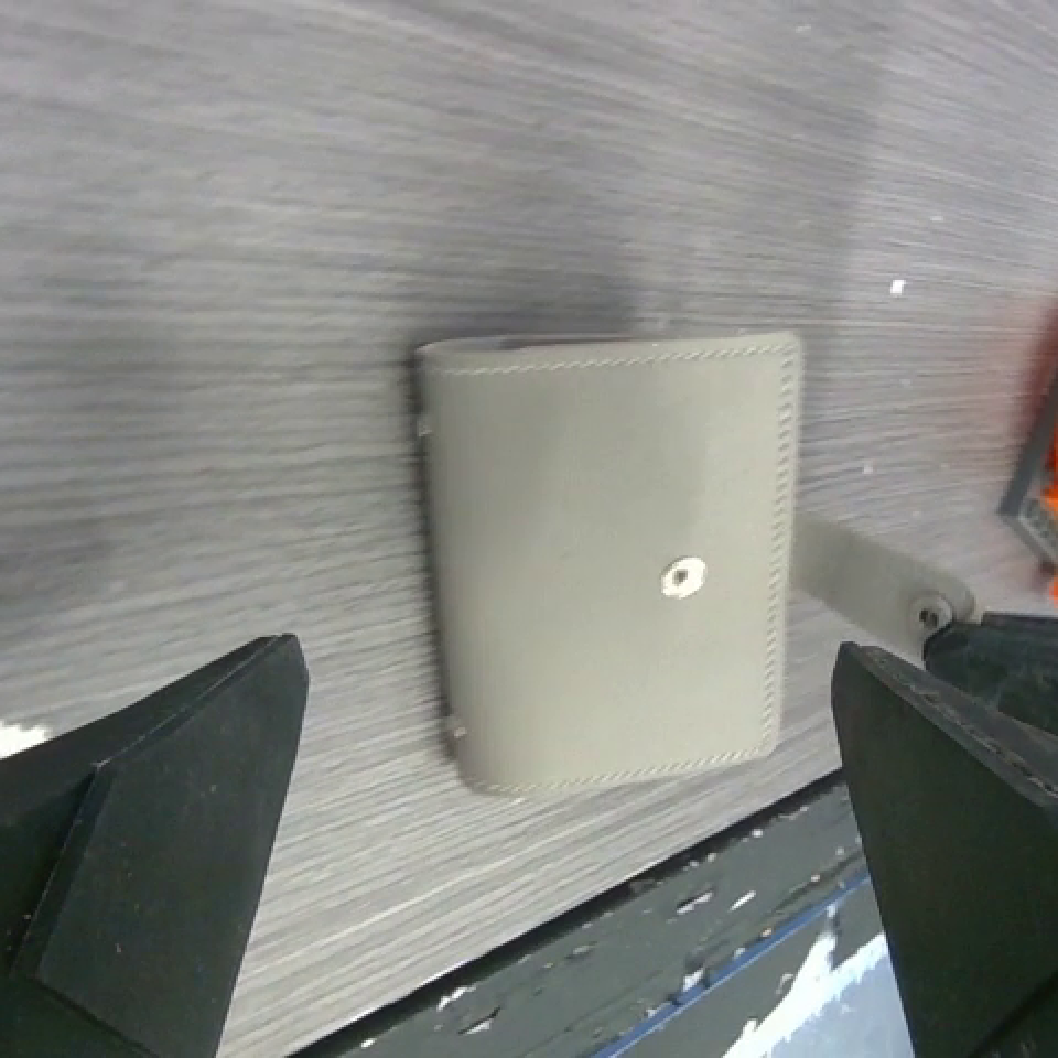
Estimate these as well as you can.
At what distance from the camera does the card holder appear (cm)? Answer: Roughly 19.1 cm.
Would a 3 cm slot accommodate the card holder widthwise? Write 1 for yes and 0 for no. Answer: 0
